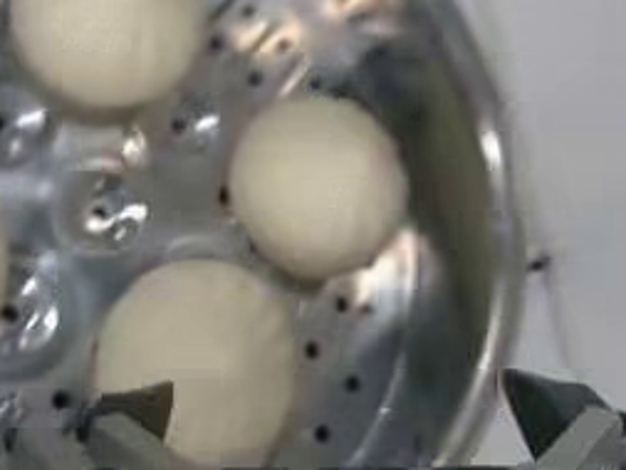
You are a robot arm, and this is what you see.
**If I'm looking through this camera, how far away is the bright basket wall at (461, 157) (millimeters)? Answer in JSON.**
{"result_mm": 340}

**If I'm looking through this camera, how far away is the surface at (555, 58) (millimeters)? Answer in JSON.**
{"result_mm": 591}

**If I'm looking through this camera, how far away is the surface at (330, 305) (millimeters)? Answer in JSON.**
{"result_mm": 343}

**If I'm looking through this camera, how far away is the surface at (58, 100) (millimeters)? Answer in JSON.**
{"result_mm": 322}

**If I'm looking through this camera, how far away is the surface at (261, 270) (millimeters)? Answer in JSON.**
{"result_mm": 335}

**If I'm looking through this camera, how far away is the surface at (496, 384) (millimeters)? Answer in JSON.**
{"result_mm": 303}

